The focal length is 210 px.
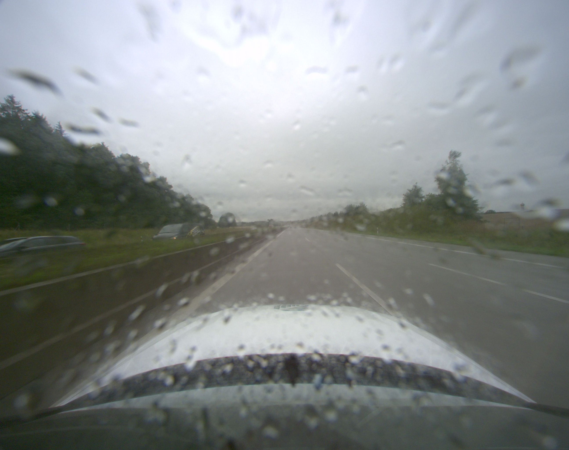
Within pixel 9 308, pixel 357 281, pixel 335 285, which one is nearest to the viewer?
pixel 9 308

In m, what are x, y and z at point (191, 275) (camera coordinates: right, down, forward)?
(-2.55, 1.34, 5.60)

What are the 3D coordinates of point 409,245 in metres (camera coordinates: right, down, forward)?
(8.68, 1.53, 15.30)

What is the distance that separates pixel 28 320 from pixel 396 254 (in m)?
11.5

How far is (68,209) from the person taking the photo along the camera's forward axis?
120 ft

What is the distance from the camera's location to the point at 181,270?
5450mm

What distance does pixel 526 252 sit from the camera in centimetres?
1049

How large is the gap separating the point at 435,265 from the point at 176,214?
229 feet

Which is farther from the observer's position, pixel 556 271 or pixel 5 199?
pixel 5 199

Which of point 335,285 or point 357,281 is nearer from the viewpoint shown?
point 335,285

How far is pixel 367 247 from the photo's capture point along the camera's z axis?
46.3 ft

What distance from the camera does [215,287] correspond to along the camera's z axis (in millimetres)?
5341

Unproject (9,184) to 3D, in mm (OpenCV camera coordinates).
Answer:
(-39830, -5552, 30413)

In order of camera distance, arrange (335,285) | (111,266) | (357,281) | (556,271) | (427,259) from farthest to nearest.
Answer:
(427,259) → (556,271) → (357,281) → (335,285) → (111,266)

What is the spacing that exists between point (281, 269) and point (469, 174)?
39377 millimetres

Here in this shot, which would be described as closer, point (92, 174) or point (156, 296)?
point (156, 296)

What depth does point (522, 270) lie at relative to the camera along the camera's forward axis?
267 inches

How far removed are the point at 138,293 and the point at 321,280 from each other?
13.7 feet

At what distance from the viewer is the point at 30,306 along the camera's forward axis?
2266 millimetres

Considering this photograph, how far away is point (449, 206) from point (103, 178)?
6782 cm

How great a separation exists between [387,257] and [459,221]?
26723 mm

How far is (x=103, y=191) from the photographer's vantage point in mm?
50969

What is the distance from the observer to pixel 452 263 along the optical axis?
315 inches
